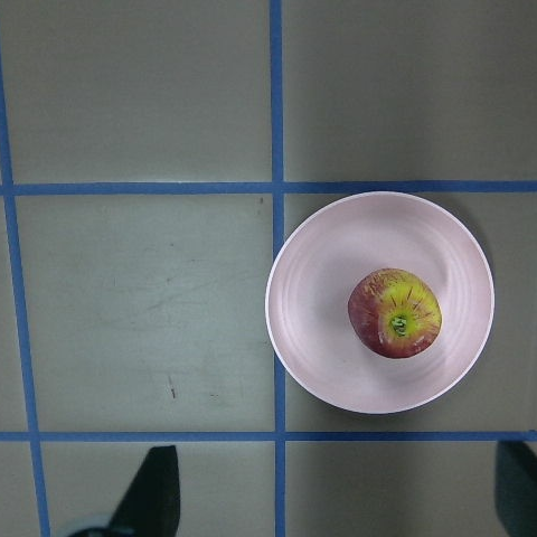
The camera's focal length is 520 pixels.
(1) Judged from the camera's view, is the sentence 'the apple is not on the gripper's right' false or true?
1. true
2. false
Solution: 2.
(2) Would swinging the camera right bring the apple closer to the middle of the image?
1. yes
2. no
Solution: 1.
